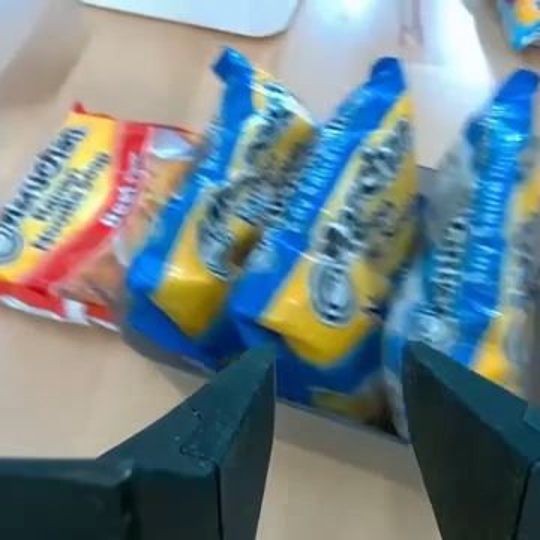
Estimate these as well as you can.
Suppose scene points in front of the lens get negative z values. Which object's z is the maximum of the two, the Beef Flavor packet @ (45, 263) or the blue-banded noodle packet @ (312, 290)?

The blue-banded noodle packet.

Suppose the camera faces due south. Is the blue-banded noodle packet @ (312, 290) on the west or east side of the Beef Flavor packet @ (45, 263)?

West.

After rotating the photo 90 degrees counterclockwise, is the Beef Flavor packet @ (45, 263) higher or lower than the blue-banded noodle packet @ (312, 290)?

Lower.

